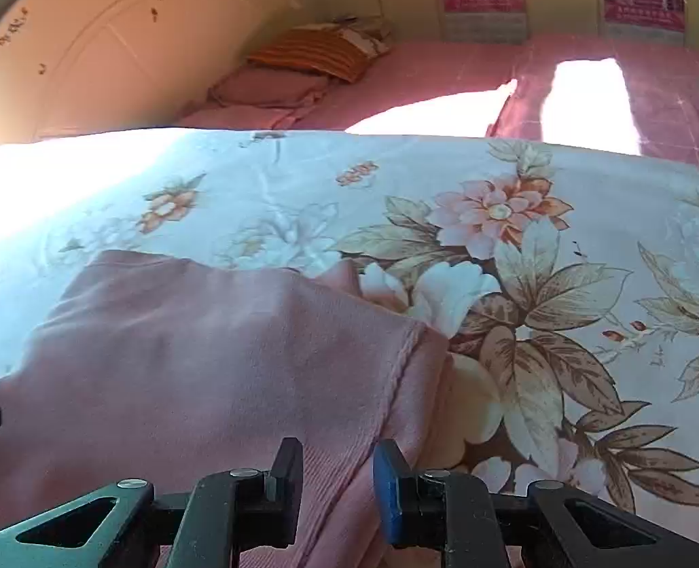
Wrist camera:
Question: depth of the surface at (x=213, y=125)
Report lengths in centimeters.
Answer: I'd estimate 135.0 centimeters.

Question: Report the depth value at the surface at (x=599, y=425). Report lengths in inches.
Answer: Approximately 7.9 inches.

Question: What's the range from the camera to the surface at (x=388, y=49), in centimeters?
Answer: Approximately 183.0 centimeters.

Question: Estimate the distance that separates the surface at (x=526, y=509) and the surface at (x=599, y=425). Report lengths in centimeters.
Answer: Somewhere around 14.3 centimeters.

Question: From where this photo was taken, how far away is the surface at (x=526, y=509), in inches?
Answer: It's 3.3 inches away.

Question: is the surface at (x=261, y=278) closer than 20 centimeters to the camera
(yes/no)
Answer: No.

